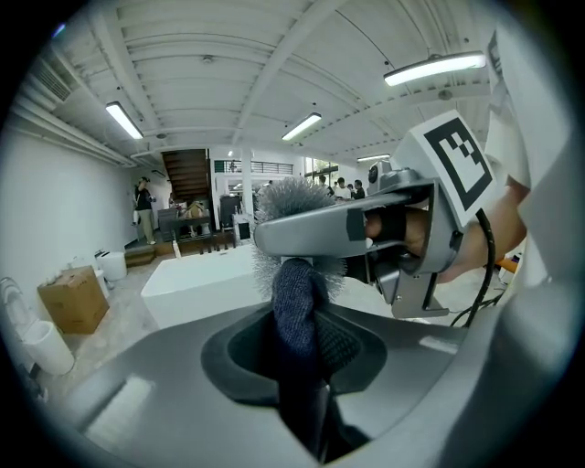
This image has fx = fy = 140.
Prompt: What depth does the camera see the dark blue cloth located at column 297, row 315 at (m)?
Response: 0.07 metres

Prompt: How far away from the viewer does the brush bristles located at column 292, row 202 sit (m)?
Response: 0.11 metres

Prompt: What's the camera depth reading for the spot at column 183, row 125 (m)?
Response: 1.75 metres

